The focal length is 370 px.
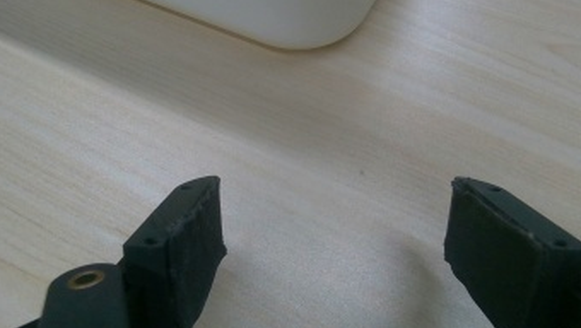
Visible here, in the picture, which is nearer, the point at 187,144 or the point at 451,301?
the point at 451,301

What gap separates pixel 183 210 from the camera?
75 millimetres

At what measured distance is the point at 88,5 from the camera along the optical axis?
17.1 centimetres

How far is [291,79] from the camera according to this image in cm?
15.0

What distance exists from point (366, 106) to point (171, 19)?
95mm

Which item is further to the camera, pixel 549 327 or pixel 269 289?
pixel 269 289

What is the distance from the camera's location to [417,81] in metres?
0.152

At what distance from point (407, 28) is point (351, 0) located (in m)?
0.034

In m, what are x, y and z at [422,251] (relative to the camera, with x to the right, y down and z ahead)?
(0.042, 0.028, 0.115)

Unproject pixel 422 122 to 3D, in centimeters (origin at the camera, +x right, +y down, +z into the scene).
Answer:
(5.1, -1.6, 14.1)

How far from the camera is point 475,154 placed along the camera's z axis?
0.441 feet

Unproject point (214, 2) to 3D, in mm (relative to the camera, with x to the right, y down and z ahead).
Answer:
(-30, -64, 149)

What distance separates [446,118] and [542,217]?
3.03 inches

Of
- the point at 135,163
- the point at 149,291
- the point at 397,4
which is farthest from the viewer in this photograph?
the point at 397,4

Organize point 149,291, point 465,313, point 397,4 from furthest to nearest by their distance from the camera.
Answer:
point 397,4
point 465,313
point 149,291

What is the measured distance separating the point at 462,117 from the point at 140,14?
145 millimetres

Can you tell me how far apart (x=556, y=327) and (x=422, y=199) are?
6.2 centimetres

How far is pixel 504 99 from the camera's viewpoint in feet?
0.487

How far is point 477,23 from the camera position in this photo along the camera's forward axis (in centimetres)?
17.1

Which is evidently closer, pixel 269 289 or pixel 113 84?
pixel 269 289

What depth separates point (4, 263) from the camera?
0.111 metres

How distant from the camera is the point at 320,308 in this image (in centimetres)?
10.6

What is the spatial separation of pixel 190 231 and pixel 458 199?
0.062m
